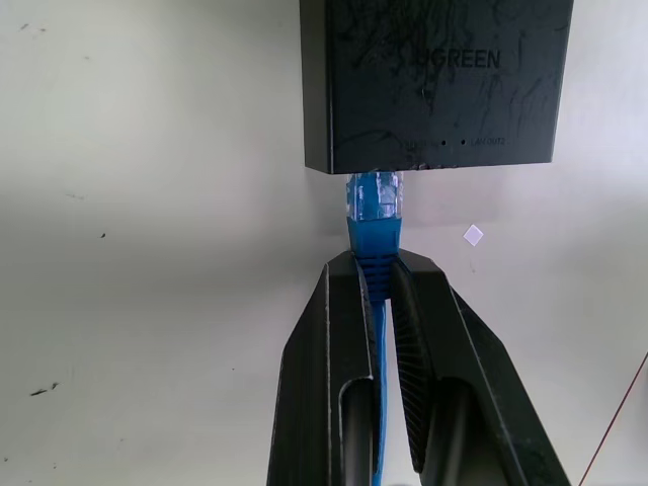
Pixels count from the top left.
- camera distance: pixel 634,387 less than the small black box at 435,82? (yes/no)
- No.
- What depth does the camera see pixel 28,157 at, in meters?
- About 0.080 meters.
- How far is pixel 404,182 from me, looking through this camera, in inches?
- About 4.1 inches.
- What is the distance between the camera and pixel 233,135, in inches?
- About 3.5 inches.
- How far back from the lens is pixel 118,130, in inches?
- About 3.3 inches.
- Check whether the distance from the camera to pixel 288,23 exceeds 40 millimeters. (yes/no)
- Yes.
